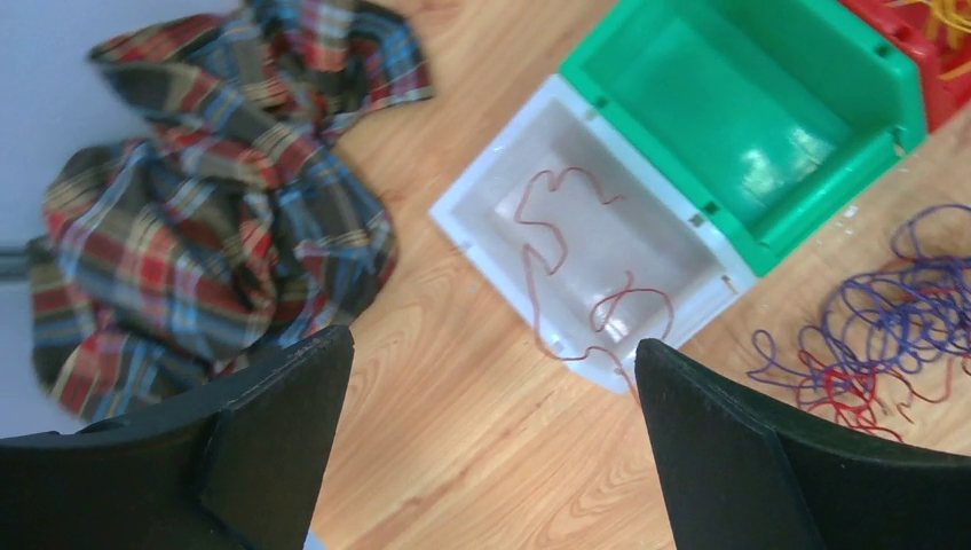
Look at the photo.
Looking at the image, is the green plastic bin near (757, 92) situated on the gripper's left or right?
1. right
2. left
1. right

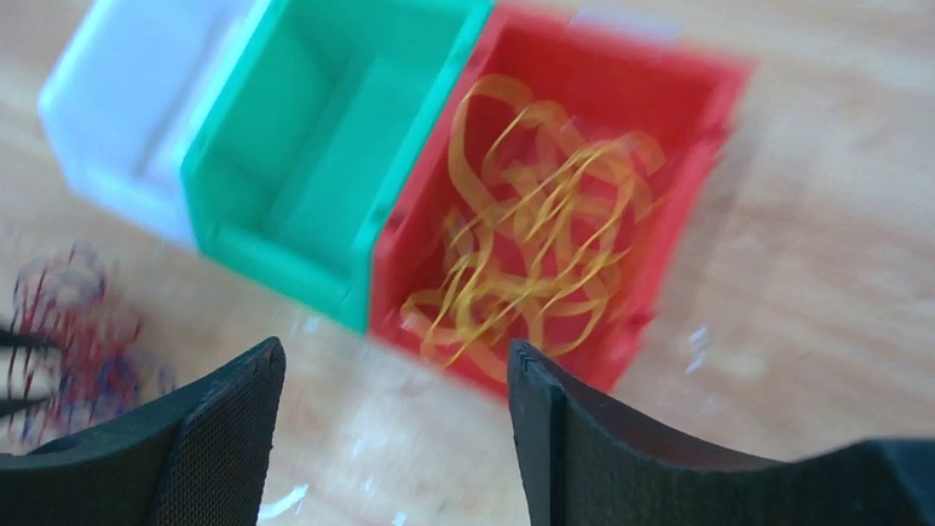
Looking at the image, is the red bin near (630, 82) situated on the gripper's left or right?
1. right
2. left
1. right

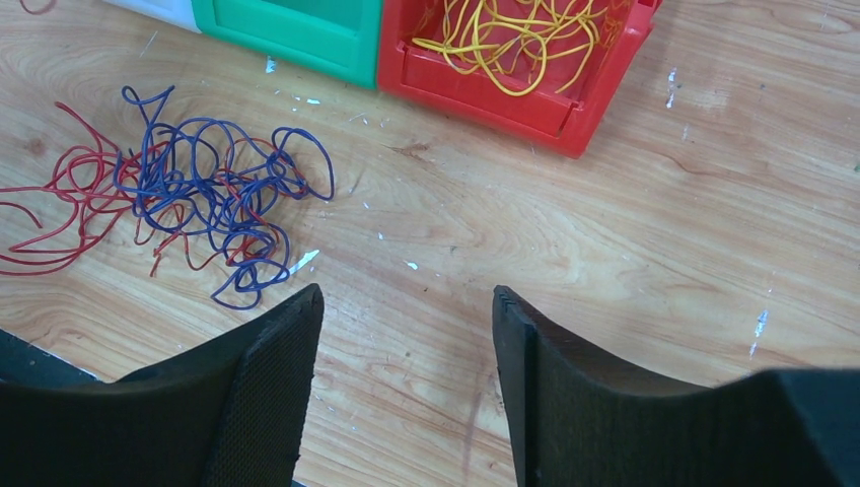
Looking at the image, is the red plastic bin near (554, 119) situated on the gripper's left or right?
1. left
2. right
2. right

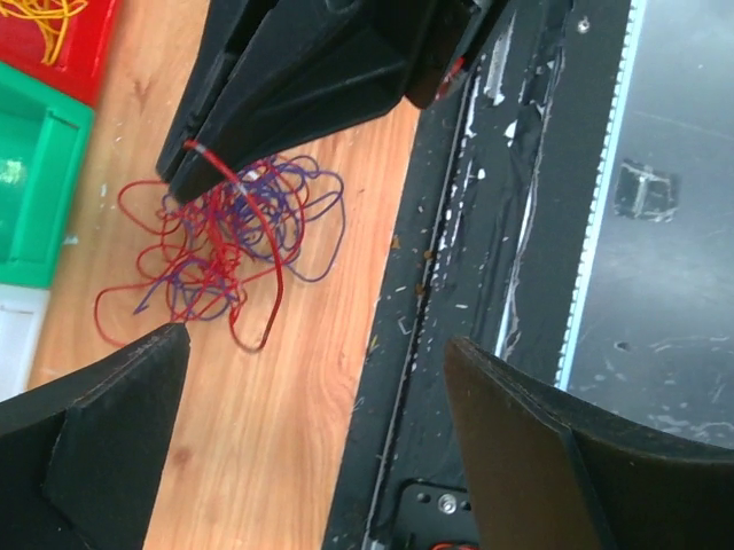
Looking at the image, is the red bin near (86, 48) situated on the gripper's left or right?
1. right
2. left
2. left

